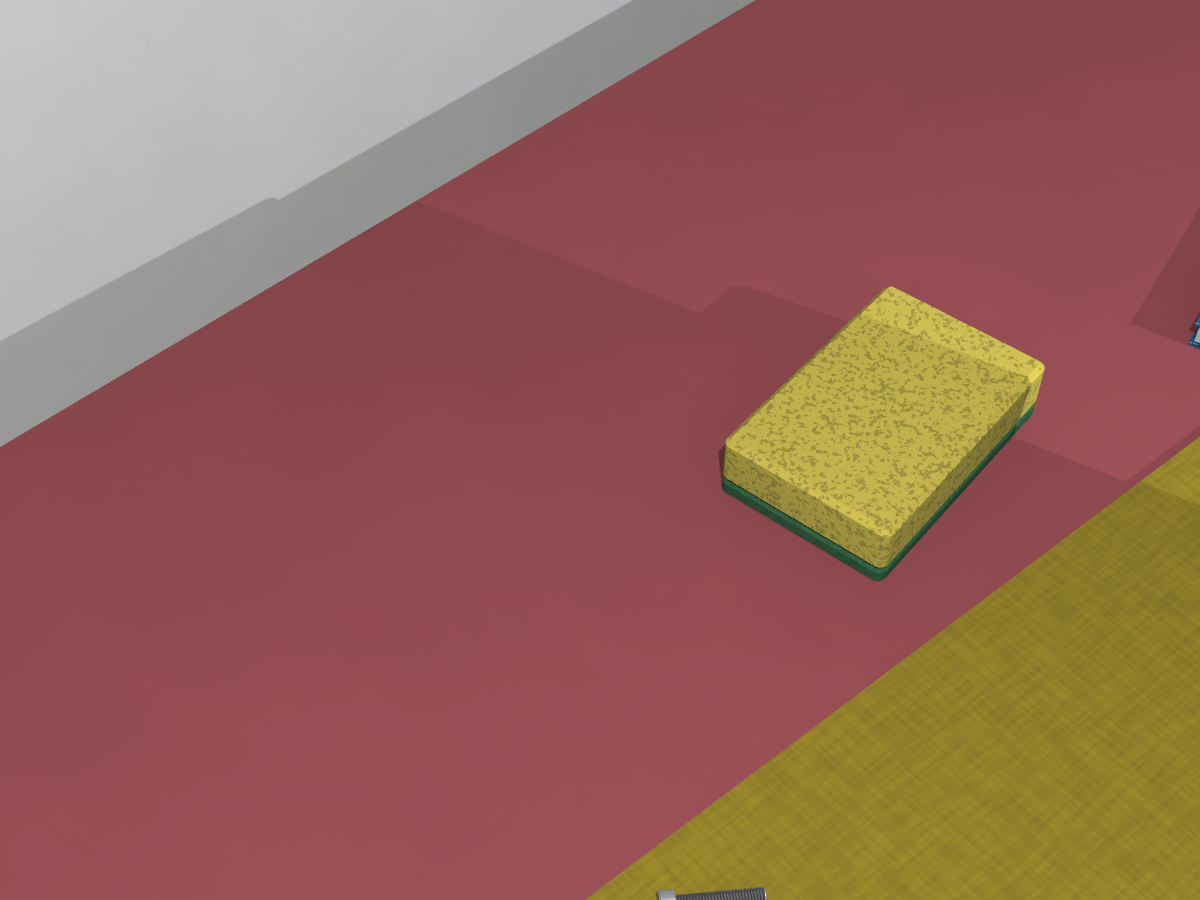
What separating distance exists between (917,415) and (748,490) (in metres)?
0.062

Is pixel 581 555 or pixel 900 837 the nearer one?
pixel 900 837

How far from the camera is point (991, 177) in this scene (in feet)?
2.340

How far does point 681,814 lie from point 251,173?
34.9cm

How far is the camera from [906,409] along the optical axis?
0.590 metres

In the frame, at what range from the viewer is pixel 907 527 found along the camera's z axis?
564 mm

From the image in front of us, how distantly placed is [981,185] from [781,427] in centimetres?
18.6

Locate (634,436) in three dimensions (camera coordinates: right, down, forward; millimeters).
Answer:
(12, -5, 616)

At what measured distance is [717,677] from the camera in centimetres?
54.7

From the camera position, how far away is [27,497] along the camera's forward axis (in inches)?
23.50

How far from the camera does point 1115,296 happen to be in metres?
0.665

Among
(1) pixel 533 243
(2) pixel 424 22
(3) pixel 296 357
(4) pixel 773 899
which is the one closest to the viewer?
(4) pixel 773 899

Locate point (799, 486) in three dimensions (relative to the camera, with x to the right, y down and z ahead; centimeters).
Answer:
(6.5, 1.2, 56.9)

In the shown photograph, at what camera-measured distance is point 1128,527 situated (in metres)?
0.585

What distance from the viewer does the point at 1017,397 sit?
596 millimetres

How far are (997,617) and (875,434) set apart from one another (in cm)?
7.2

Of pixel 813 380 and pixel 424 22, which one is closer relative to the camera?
pixel 813 380

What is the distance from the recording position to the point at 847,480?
1.864ft

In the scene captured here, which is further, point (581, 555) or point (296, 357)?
point (296, 357)

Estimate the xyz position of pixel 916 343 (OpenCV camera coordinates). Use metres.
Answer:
(0.111, -0.037, 0.611)

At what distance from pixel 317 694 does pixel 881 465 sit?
0.196 metres

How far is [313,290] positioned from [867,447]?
225mm

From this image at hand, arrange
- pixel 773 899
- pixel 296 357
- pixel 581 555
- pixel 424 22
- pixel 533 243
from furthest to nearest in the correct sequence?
pixel 424 22 > pixel 533 243 > pixel 296 357 > pixel 581 555 > pixel 773 899
